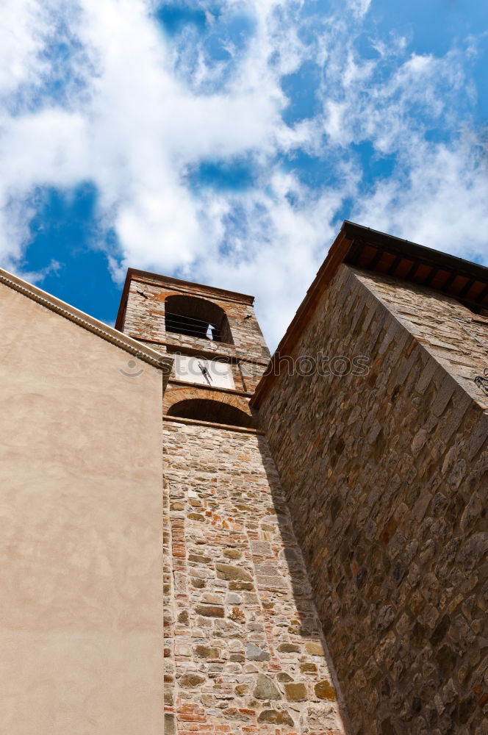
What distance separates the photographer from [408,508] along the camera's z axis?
364 cm

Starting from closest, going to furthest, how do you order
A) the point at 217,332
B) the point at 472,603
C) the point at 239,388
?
the point at 472,603, the point at 239,388, the point at 217,332

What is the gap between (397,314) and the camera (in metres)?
4.42

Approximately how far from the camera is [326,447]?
5.14 metres

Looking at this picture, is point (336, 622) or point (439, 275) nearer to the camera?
point (336, 622)

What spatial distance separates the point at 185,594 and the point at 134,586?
1.61 m

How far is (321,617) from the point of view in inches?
182

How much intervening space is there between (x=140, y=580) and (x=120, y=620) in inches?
11.1

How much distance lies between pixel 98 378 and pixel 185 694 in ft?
8.40

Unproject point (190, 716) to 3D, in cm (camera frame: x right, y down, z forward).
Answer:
(-38, 248, 371)

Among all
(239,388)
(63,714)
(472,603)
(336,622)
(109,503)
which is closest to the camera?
(63,714)

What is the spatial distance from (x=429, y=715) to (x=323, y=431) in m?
2.64

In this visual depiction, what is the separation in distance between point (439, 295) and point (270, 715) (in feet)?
13.8

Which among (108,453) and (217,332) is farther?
(217,332)

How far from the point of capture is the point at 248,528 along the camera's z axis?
5.45 metres

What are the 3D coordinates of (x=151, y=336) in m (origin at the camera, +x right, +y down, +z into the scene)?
(-1.72, -0.58, 9.75)

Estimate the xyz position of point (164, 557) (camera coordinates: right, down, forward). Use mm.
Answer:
(-720, 1731, 4762)

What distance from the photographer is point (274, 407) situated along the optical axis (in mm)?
7113

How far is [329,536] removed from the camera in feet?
15.6

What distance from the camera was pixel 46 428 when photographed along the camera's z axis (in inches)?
147

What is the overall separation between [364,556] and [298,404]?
2394 mm

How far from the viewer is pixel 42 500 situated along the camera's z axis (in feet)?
10.6
